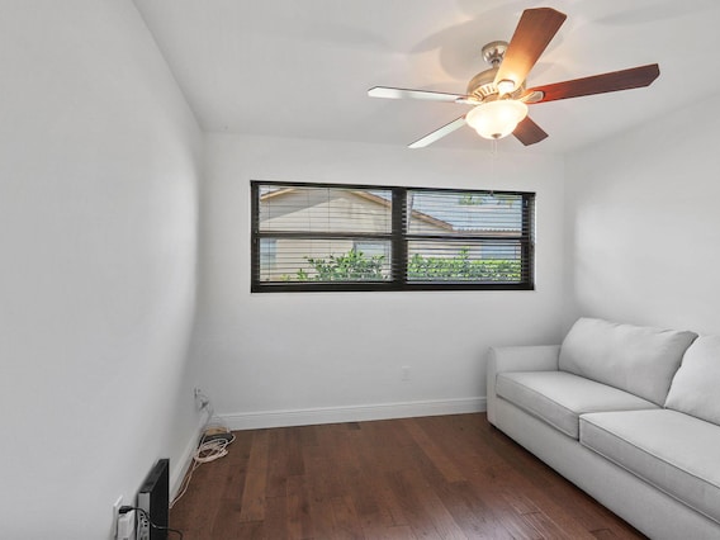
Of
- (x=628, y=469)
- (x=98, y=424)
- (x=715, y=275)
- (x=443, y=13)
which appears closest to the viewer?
(x=98, y=424)

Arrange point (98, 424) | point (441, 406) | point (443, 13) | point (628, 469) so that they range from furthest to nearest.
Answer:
point (441, 406), point (628, 469), point (443, 13), point (98, 424)

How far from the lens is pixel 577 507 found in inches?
79.8

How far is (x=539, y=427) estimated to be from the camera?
8.08 feet

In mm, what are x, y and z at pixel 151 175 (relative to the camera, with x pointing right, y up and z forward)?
(-991, 448, 1689)

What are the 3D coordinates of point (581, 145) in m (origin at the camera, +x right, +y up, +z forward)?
(1.93, 1.10, 3.22)

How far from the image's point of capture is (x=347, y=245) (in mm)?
3188

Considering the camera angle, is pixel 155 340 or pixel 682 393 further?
pixel 682 393

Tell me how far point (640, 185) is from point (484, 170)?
118 centimetres

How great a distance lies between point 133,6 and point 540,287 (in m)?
3.57

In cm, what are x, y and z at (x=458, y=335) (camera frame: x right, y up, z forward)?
(89, -59, 333)

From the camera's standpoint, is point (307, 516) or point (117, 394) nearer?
point (117, 394)

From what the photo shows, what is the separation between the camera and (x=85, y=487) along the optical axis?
113cm

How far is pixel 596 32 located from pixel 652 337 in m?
1.93

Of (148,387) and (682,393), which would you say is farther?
(682,393)

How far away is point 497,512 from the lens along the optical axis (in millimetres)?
1974

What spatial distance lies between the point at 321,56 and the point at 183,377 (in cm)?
210

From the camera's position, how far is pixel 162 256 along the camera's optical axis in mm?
1880

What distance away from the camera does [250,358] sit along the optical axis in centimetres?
293

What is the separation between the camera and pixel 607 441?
1.93 metres

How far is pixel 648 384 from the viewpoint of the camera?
2322 mm

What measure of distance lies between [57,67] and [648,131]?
3478 millimetres

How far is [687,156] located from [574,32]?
5.04ft
